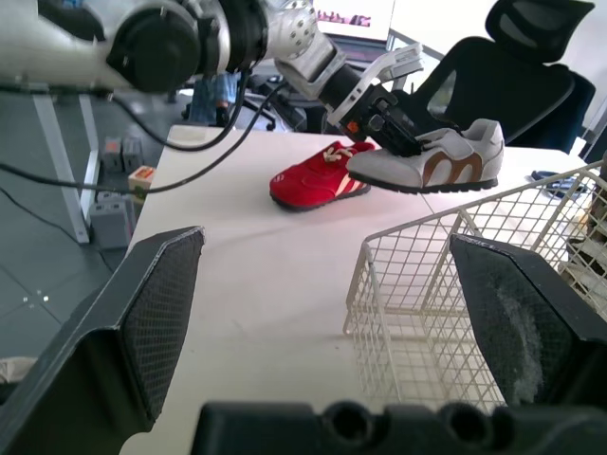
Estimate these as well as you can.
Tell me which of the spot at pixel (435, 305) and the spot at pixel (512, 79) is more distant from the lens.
The spot at pixel (512, 79) is further away.
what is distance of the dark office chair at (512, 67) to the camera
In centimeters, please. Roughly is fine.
Around 103 centimeters.
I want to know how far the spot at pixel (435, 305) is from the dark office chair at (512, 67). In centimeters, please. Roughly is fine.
About 98 centimeters.
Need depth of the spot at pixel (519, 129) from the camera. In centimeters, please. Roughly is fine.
The camera is 93 centimeters from the spot at pixel (519, 129).
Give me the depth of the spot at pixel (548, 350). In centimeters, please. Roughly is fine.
The camera is 6 centimeters from the spot at pixel (548, 350).
